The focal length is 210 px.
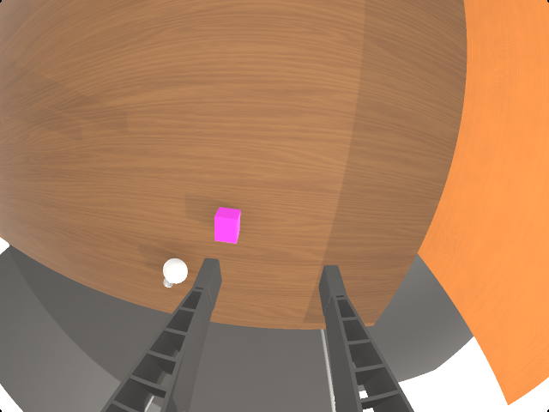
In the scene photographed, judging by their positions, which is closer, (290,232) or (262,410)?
(290,232)

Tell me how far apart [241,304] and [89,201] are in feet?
0.852

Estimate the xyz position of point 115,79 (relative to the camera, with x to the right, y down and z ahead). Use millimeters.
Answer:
(-166, -132, 149)

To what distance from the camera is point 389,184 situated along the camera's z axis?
199 mm

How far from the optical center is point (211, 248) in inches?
9.29

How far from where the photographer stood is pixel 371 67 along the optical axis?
5.90 inches

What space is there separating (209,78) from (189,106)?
0.103ft

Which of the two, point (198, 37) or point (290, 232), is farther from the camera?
point (290, 232)

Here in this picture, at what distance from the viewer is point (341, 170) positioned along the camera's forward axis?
194 mm

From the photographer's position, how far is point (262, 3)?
125 millimetres

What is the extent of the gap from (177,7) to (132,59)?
6.8cm

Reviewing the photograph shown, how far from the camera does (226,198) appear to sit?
0.208 metres

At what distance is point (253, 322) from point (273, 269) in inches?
4.89

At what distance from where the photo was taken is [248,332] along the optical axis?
0.588 m

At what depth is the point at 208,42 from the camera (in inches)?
5.60

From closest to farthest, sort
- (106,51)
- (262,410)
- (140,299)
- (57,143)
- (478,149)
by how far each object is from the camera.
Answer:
(106,51) → (57,143) → (140,299) → (478,149) → (262,410)

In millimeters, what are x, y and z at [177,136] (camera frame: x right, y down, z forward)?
(-92, -66, 180)
